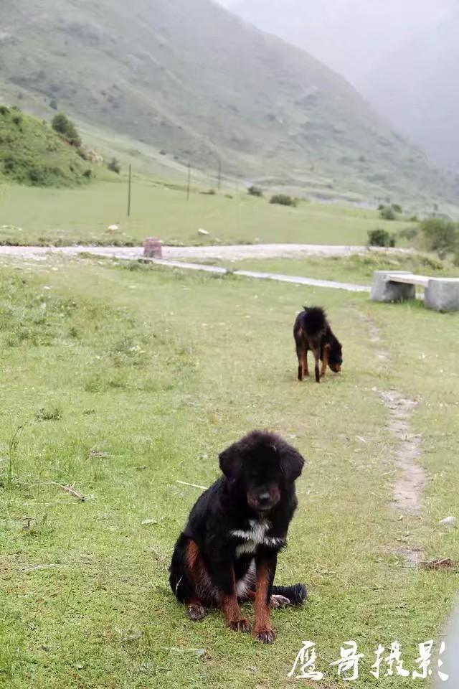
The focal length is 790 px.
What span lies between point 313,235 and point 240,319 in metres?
26.3

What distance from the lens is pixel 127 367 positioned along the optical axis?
13.2 metres

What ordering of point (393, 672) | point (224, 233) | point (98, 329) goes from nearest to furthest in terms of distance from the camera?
point (393, 672), point (98, 329), point (224, 233)

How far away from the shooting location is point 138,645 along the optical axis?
4906 mm

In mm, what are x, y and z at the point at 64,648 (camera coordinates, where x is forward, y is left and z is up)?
(4781, 997, -1832)

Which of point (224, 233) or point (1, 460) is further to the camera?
point (224, 233)

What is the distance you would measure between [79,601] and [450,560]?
3.03 metres

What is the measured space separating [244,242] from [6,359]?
29016 millimetres

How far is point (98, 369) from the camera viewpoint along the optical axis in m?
12.8

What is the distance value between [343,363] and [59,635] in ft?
35.4

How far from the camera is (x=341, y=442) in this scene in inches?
402

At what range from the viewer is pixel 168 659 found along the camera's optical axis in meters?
4.80

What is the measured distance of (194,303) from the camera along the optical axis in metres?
21.4

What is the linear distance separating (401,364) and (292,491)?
1048 centimetres

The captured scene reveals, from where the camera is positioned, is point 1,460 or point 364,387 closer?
point 1,460

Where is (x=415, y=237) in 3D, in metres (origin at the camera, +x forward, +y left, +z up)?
(45.97, -10.79, 6.18)

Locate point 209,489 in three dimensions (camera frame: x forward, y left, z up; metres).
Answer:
(5.63, 0.14, -1.03)

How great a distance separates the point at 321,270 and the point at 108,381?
20.4 m

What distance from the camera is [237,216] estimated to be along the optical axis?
47312 millimetres

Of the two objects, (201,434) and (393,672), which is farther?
(201,434)

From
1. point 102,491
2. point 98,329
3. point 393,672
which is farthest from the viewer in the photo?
point 98,329

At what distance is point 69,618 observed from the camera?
16.9 ft

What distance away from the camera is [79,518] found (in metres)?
6.89
